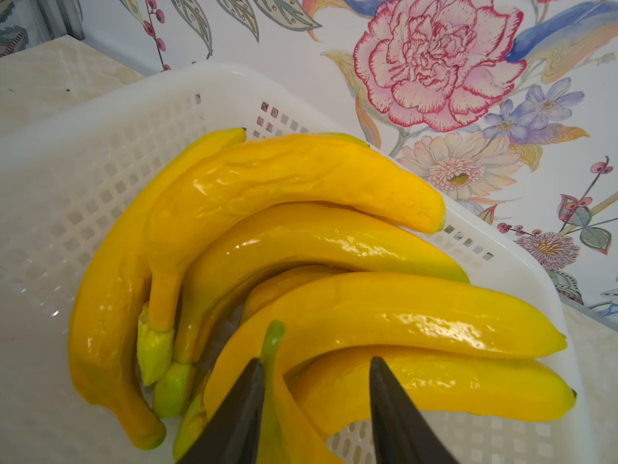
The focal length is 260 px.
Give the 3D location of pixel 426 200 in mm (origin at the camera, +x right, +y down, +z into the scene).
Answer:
(69, -17, 149)

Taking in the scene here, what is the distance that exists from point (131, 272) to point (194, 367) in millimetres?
65

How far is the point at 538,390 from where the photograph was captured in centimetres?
14.0

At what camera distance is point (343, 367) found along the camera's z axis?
0.14 meters

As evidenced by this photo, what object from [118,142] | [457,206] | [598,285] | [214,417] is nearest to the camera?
[214,417]

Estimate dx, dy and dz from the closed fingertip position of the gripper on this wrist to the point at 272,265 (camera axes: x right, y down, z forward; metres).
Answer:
(-0.024, -0.031, 0.051)

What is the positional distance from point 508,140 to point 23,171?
396mm

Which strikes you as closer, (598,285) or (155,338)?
(155,338)

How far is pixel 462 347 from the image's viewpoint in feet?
0.41

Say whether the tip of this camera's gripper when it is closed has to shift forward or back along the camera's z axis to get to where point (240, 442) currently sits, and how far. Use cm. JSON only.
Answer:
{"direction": "back", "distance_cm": 2.7}

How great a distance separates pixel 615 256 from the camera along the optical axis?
33.8 cm

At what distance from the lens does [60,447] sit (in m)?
0.16

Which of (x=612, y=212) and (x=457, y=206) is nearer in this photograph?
(x=457, y=206)

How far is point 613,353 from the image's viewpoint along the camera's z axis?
13.84 inches

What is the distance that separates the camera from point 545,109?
0.25 metres

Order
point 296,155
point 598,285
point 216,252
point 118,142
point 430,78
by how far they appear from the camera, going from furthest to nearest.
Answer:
point 598,285 → point 430,78 → point 118,142 → point 216,252 → point 296,155

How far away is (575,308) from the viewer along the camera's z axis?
397 millimetres

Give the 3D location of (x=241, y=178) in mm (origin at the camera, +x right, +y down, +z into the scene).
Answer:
(-27, -21, 107)

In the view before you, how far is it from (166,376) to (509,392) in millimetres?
185

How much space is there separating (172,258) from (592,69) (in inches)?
14.09

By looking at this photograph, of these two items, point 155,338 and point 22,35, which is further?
point 22,35

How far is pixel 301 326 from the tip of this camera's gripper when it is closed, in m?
0.03

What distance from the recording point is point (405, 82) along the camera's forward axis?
10.81 inches

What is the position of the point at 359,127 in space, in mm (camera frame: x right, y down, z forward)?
(64, -125, 327)

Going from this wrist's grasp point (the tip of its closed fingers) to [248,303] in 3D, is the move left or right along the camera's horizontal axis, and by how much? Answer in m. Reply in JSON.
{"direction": "left", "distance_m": 0.039}

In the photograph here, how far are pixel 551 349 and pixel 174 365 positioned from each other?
19.9 centimetres

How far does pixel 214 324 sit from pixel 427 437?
0.433 ft
